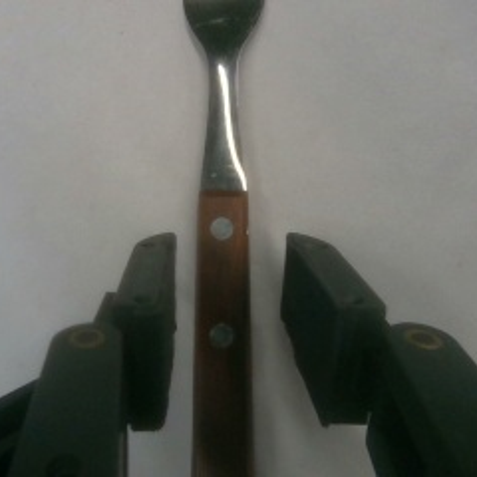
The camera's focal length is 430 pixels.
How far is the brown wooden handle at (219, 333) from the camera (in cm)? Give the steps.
Real size ~ 1.1 cm
Opposite edges: (195, 333), (249, 333)
Size in the image = 249 - 195 = 54 px
Depth = focal length * real size / size in the image = 430 * 1.1 / 54 = 8.8 cm
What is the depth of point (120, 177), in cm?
12.7
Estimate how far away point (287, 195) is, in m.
0.12
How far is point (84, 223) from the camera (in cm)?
12.6
